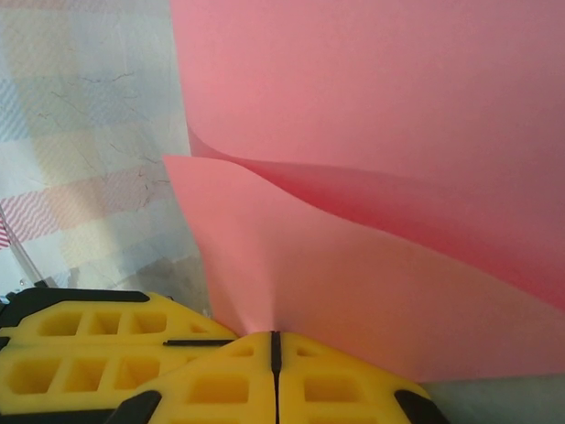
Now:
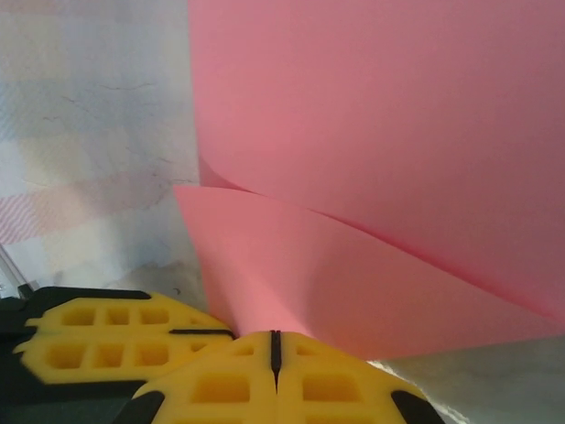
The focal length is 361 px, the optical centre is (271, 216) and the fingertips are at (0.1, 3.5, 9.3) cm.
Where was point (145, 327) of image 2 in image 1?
[135, 337]
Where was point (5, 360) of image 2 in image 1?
out of view
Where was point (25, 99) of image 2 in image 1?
[20, 96]
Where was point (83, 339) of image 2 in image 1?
[59, 353]
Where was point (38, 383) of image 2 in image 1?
out of view
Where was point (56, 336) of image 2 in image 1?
[28, 350]
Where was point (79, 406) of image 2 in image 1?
out of view
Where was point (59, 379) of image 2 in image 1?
[19, 408]
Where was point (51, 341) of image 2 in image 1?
[21, 356]
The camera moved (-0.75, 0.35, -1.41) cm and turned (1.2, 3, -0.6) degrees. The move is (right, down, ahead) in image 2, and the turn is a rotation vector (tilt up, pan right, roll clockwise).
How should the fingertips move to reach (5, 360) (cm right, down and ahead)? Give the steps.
Same point in image 1: out of view, so can't triangulate
Depth: about 9.8 cm
Right of the camera = (x - centre x) * depth / focal length = (5 - 271) * 9.8 / 361 = -7.2 cm
Down from the camera = (y - centre y) * depth / focal length = (360 - 216) * 9.8 / 361 = 3.9 cm
Offset = (right, down, depth) - fingertips = (-7.2, 3.9, 9.8) - (0.1, 3.5, 9.3) = (-7.3, 0.4, 0.5) cm
If I closed now, would that point be between the fingertips? no
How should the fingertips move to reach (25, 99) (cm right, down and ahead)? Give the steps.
Same point in image 1: (20, 96)
Lens distortion: small
With the camera's turn undone = (20, 96) rotated by (-1.2, -3, 0.6) degrees = (-6, 97)
Shift in x = -6 - 25 = -31 px
Pixels from centre = -6 - 271 = -277 px
Depth = (focal length * move right - pixels from centre * move ahead) / shift = (361 * (-0.75) - (-277) * (-1.41)) / (-31) = (-270.75 - 390.57) / (-31) = -661.32 / (-31) = 21.3 cm
Right of the camera: about -14.7 cm
Down from the camera: about -7.0 cm
Offset = (right, down, depth) - fingertips = (-14.7, -7.0, 21.3) - (0.1, 3.5, 9.3) = (-14.8, -10.5, 12.0) cm
If I closed now, would that point be between the fingertips? no
